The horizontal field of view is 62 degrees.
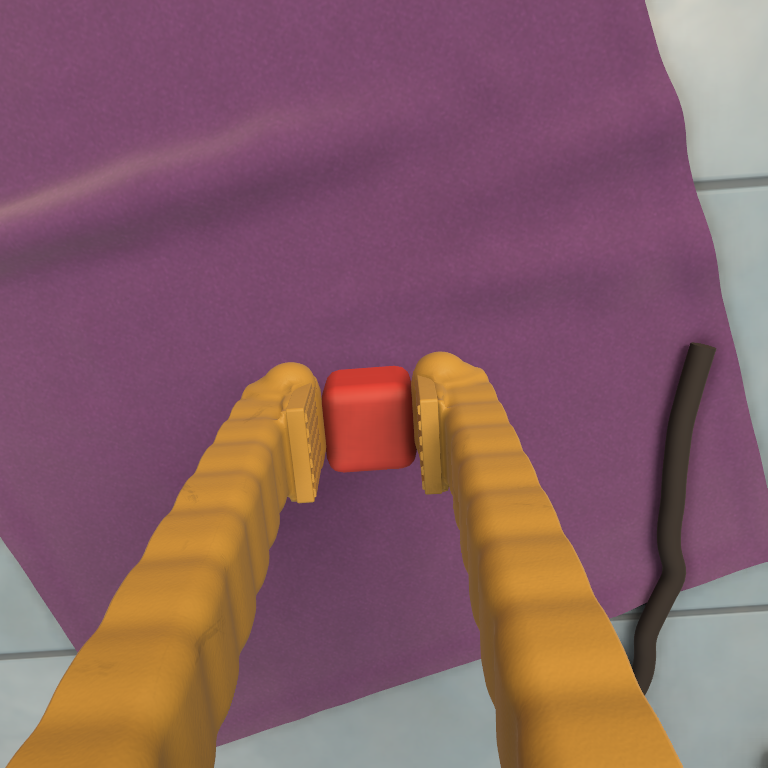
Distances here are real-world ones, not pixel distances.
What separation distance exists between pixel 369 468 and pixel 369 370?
3.9cm

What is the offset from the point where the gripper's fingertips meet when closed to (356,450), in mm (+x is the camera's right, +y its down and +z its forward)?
(-4, 13, 0)

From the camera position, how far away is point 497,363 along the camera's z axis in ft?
1.062

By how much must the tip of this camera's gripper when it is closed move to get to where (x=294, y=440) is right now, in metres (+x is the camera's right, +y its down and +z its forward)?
(-0.022, 0.006, -0.035)

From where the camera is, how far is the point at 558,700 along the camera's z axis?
8.2 centimetres

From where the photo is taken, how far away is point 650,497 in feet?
1.138

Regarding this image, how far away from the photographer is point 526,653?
0.297ft

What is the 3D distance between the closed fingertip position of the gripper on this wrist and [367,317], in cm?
9.4

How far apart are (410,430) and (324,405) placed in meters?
0.033

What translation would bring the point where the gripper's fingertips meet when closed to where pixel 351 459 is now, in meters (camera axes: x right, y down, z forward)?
(-0.006, 0.016, 0.001)

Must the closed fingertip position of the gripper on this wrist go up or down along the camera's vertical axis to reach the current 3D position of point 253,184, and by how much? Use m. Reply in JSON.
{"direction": "up", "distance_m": 0.103}

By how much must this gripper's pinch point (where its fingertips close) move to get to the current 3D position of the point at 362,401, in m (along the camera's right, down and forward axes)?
(-0.002, -0.005, -0.005)

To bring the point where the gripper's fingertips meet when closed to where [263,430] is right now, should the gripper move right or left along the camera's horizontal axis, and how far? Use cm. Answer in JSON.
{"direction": "left", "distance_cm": 2.9}

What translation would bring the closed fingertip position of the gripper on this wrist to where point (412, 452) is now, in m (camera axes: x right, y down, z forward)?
(0.016, 0.014, 0.002)

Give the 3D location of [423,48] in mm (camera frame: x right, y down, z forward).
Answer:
(18, -149, 282)

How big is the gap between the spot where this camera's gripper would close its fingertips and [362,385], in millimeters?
11

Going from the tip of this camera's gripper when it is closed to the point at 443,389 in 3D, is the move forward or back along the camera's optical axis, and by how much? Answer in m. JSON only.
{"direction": "back", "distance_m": 0.026}

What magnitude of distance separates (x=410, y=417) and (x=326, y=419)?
0.100 ft

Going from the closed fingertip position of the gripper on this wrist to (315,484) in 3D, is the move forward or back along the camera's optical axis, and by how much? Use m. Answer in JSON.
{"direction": "back", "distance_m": 0.026}

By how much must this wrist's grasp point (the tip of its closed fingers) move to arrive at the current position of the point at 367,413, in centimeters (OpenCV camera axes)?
(0.0, -0.1, -0.4)
